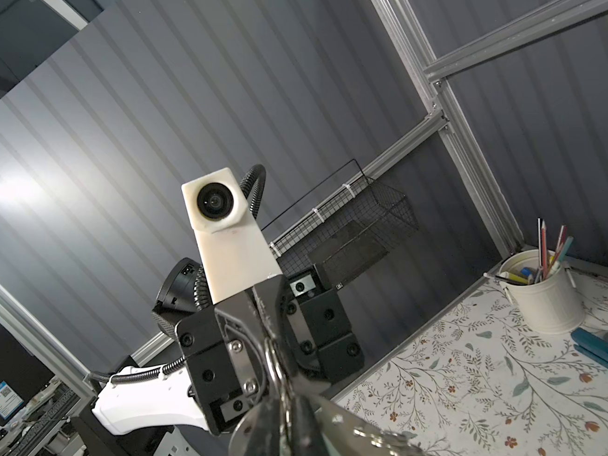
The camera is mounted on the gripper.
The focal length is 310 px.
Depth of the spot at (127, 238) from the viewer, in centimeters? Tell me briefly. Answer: The spot at (127, 238) has a depth from the camera of 66.4 cm.
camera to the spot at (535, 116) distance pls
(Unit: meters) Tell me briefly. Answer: Relative to the camera, the spot at (535, 116) sits at a depth of 0.591 m.
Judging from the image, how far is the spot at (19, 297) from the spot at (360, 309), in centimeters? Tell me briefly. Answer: The distance separating the spot at (19, 297) and the spot at (360, 309) is roughly 78.2 cm.
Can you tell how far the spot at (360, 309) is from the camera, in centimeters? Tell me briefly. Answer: The camera is separated from the spot at (360, 309) by 80.6 cm.
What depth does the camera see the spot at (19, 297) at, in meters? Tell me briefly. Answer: The spot at (19, 297) has a depth from the camera of 0.639 m.
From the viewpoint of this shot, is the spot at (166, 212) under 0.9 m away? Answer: yes
